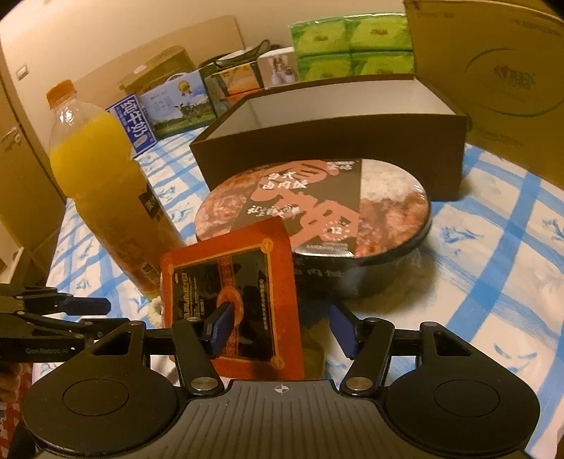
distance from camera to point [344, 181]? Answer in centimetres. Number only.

22.5

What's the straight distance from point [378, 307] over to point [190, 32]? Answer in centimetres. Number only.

192.3

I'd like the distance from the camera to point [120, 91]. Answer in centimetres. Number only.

119.4

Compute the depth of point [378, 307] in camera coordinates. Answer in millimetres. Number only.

224

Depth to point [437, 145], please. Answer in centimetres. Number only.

24.2

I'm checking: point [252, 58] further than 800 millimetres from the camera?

Yes.

